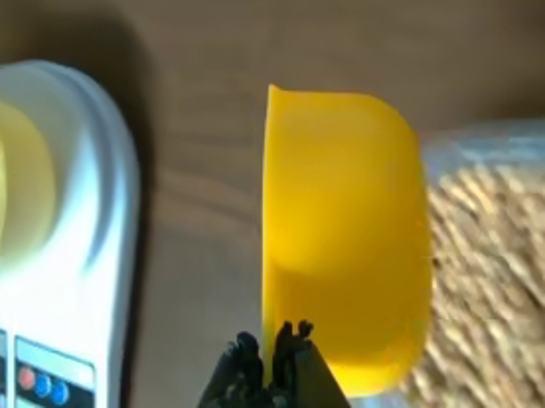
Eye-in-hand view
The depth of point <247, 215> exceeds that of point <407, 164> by 203 mm.
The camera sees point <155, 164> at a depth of 356 mm.
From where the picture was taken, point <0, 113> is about 315 mm away.
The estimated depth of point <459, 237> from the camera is 223 mm.
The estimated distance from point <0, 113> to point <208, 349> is 161 mm.
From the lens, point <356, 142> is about 123 mm away.
